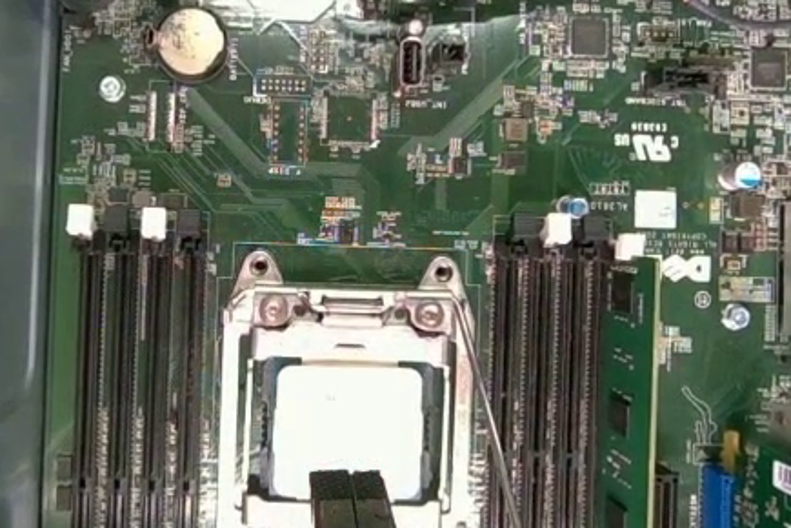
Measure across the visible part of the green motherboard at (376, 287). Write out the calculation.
True size ≈ 22.6 cm
Edge pixels: (52, 278), (783, 299)
Size in the image = sqrt((783 - 52)^2 + (299 - 278)^2) = 731 px
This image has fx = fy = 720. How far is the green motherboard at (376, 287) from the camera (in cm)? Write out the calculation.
Distance = focal length * true size / size in the image = 720 * 22.6 / 731 = 22.3 cm
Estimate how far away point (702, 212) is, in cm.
22.4
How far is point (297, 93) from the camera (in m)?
0.220
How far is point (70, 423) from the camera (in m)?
0.216
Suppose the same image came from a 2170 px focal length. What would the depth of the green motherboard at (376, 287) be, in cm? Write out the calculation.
Distance = focal length * true size / size in the image = 2170 * 22.6 / 731 = 67.1 cm
